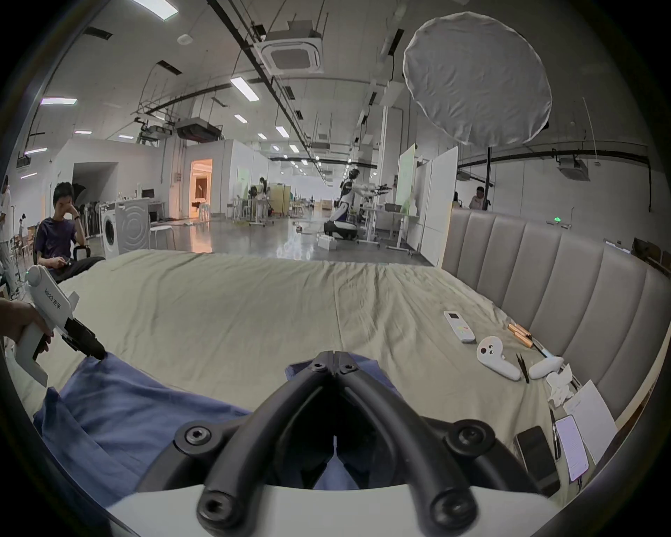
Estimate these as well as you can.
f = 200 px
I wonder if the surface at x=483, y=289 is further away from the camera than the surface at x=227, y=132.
no
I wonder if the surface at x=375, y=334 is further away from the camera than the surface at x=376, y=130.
no
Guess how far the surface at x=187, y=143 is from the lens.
~5.08 m
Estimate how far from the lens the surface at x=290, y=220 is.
~6.18 m
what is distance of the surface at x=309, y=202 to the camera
~6.51 m
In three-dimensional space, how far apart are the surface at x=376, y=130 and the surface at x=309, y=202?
~3.50 m
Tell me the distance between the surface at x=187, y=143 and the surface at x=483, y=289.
~9.01 m
